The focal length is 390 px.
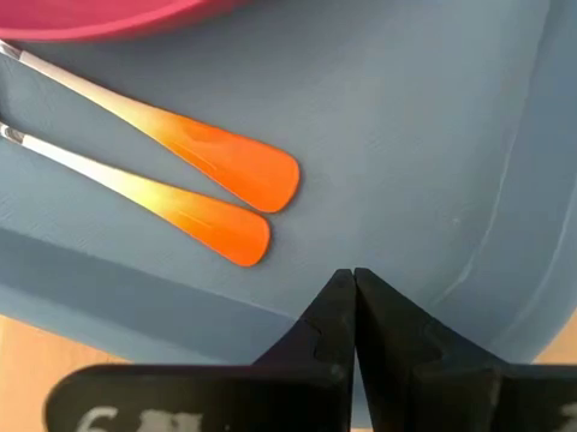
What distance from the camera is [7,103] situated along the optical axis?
15.2 centimetres

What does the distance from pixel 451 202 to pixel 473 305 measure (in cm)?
3.4

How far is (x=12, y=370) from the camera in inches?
6.30

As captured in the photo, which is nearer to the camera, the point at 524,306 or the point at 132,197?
the point at 524,306

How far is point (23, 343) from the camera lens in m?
0.159

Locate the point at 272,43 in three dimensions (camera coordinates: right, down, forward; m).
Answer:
(-0.005, -0.059, 0.133)

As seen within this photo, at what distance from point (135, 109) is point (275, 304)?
0.085m

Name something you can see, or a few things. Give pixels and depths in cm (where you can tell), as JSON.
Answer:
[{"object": "fork", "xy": [206, 153], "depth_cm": 13.7}, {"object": "plate", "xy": [79, 18]}, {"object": "spoon", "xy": [140, 197], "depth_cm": 14.3}]

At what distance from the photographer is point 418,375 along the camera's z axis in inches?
2.14

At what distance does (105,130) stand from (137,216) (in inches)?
1.32

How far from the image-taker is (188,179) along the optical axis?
141 mm

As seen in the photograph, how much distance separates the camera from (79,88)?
0.471 ft

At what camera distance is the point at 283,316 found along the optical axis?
0.137m

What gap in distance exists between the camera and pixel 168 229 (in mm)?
144

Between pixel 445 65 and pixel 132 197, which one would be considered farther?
pixel 132 197

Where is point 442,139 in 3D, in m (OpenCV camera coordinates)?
(0.050, -0.025, 0.124)

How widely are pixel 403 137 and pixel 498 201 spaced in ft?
0.121
